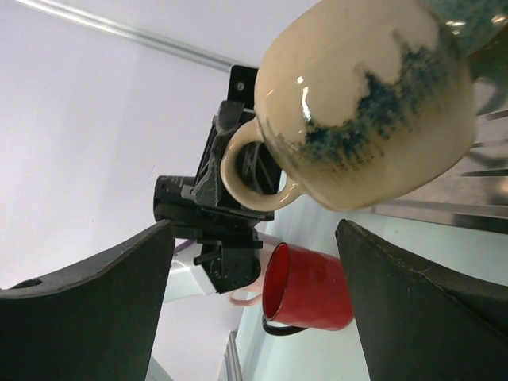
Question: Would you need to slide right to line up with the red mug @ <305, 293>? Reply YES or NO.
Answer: YES

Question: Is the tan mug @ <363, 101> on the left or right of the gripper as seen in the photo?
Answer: Right, as far as I can tell.

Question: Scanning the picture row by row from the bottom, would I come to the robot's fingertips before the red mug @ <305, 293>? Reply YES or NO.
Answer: NO.

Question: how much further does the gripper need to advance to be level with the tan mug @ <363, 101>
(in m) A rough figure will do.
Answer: 0.02m forward.

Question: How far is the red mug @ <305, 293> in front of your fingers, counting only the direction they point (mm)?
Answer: 38mm ahead.

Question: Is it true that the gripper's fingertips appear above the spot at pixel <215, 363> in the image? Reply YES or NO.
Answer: YES.

